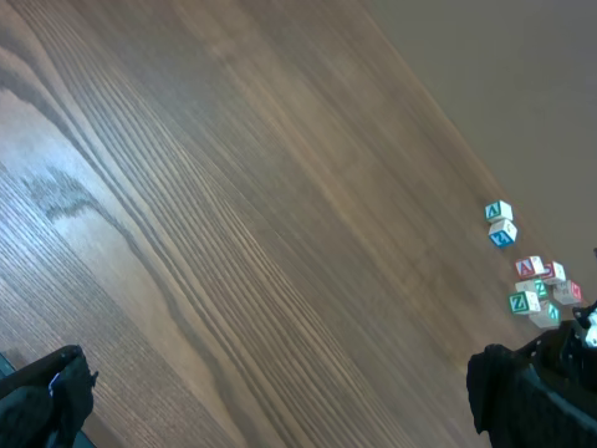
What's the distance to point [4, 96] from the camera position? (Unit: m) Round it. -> about 0.35 meters
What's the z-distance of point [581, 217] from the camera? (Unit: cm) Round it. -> about 72 centimeters
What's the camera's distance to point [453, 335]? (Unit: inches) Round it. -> about 22 inches
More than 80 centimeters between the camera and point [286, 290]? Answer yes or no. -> no
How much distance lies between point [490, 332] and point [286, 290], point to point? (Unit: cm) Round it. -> about 34 centimeters
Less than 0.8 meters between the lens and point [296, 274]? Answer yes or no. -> yes
